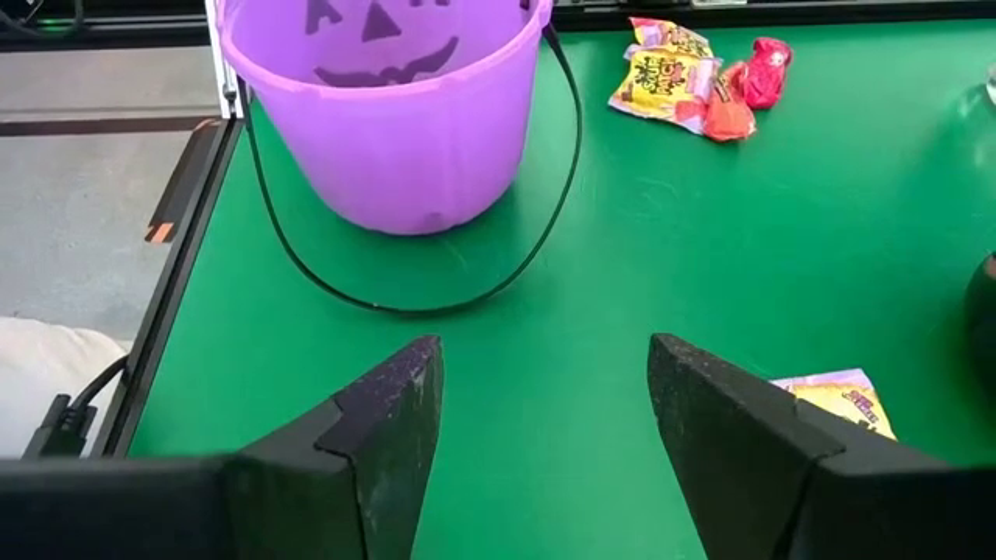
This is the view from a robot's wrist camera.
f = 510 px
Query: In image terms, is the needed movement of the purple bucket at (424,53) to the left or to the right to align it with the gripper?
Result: right
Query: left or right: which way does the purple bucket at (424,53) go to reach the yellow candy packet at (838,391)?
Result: right
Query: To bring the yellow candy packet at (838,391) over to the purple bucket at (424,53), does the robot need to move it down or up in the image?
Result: up
